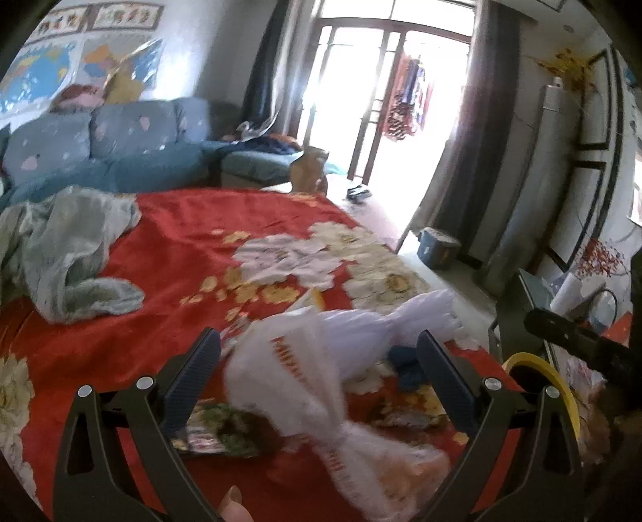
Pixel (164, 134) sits one hundred eighty-eight centimetres from the camera.
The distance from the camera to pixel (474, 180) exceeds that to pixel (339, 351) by one hundred forty-four centimetres.
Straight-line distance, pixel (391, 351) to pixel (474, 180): one hundred ninety-five centimetres.
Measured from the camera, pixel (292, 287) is thirty-one centimetres away.
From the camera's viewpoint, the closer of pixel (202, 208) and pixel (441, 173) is pixel (202, 208).
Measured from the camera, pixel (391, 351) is twenty-three centimetres away.
